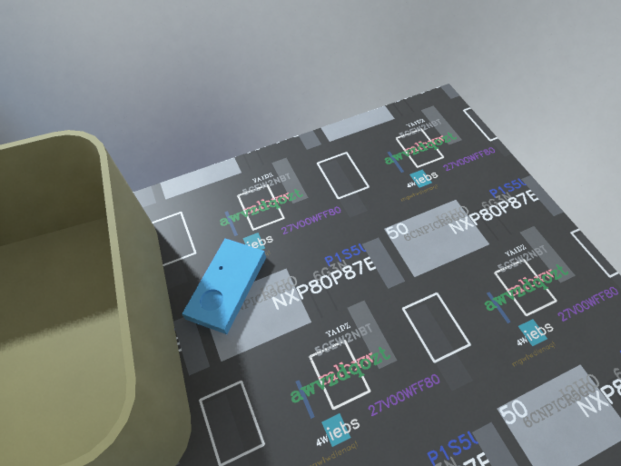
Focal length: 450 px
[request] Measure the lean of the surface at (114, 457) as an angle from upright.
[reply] 0°
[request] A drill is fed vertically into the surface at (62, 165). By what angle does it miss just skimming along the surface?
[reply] 0°
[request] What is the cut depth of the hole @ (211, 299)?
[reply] 0.2 inches
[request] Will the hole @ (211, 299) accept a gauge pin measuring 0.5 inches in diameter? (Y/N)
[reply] Y
